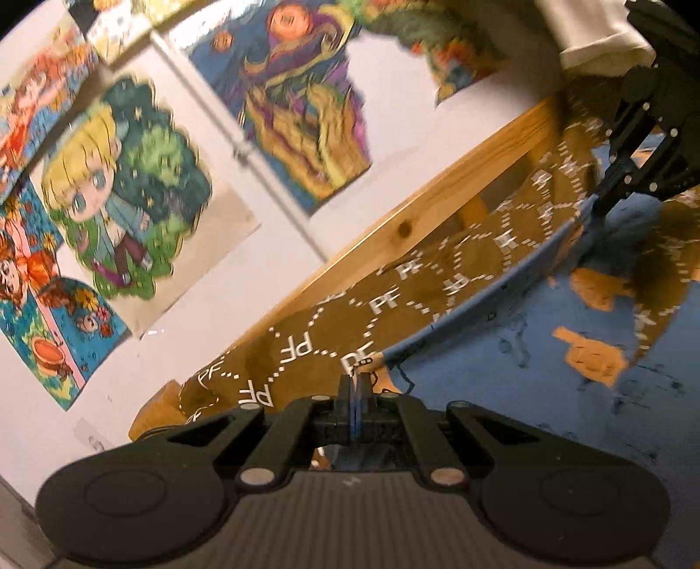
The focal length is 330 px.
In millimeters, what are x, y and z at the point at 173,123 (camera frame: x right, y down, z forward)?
(-255, -255, 358)

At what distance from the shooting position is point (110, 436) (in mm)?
426

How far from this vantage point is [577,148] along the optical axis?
378mm

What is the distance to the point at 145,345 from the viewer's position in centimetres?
41.7

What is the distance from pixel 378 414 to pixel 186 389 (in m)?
0.28

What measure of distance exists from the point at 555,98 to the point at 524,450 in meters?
0.65

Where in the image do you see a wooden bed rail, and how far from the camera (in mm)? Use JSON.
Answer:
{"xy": [438, 206], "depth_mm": 425}

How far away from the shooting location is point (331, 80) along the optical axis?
1.327 ft

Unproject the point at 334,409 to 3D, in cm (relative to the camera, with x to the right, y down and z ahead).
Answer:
(-0.6, 3.6, 10.5)

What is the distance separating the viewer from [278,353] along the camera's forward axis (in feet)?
1.01

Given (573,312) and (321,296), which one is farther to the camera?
(321,296)

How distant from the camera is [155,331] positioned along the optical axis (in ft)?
1.37

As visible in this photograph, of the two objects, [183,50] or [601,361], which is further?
[183,50]

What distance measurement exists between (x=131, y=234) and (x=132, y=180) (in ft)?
0.26

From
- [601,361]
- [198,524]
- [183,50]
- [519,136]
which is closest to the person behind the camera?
[198,524]

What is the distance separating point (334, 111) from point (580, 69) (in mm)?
423

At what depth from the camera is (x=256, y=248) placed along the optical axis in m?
0.44

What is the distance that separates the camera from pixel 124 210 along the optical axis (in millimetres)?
366
